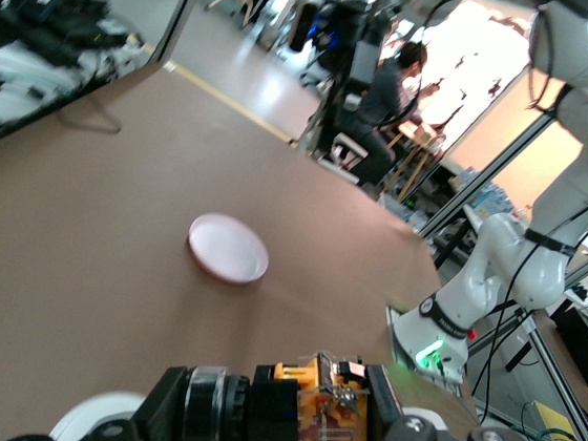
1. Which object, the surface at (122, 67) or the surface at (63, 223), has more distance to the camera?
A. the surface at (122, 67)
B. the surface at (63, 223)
A
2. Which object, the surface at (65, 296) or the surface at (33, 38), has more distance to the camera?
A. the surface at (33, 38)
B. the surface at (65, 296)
A
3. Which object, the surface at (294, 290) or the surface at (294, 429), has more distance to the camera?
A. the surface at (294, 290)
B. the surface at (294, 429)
A
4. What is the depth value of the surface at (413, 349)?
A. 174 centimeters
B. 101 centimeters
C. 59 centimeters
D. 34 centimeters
B
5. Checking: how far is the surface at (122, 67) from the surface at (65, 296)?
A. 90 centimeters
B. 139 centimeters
A
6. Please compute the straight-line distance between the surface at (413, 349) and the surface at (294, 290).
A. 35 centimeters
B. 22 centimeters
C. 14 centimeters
A
